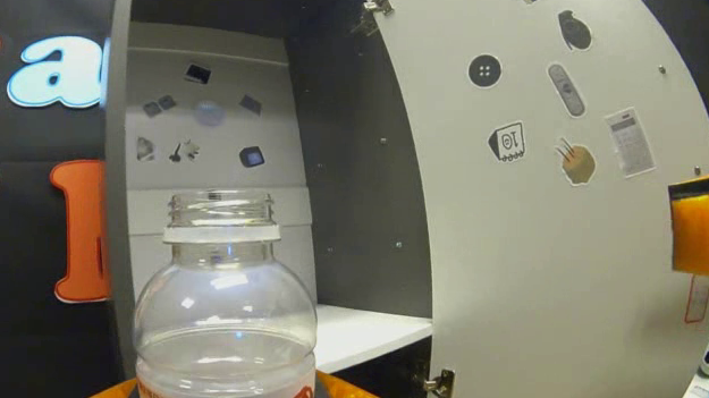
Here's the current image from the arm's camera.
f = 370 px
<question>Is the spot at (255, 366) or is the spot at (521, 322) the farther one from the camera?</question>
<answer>The spot at (521, 322) is the farther one.</answer>
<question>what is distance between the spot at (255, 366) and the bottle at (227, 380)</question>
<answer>Somewhere around 0.009 metres.</answer>
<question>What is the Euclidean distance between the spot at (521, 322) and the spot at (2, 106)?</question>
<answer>Best guess: 0.912 metres.</answer>
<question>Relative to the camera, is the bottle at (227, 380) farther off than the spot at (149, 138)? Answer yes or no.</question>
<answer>No.</answer>
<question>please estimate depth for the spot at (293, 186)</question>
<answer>Around 0.627 metres.</answer>
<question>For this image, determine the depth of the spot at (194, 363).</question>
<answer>Looks like 0.084 metres.</answer>
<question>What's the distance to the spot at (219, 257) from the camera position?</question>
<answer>0.099 metres from the camera.</answer>
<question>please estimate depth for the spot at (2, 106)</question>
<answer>It's about 0.426 metres away.</answer>
